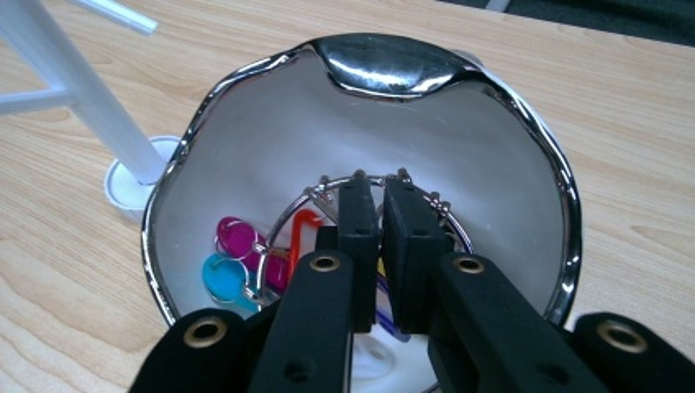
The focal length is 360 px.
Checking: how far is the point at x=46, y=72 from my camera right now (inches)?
5.9
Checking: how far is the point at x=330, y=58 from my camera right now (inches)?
4.1
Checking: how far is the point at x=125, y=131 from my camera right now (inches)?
7.4
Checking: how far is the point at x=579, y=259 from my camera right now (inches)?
3.2
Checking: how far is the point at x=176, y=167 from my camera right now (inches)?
4.9
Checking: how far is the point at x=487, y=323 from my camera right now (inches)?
2.2
